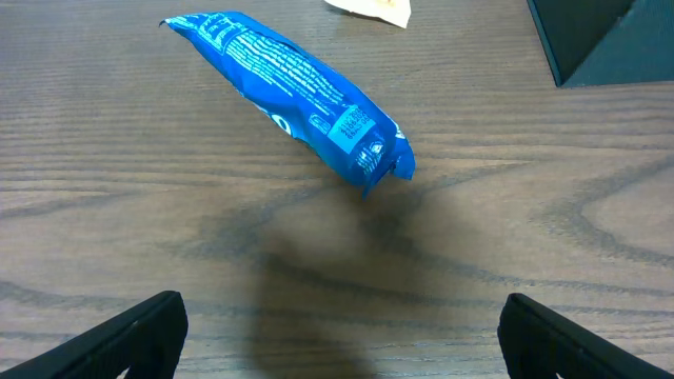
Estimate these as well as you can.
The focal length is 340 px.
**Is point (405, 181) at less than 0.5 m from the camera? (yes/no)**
yes

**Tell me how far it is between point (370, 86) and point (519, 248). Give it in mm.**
142 mm

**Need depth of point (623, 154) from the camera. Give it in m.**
0.215 m

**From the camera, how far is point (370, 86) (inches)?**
9.5 in

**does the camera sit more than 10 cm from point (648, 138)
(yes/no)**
yes

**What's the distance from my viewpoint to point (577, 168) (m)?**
0.213 m

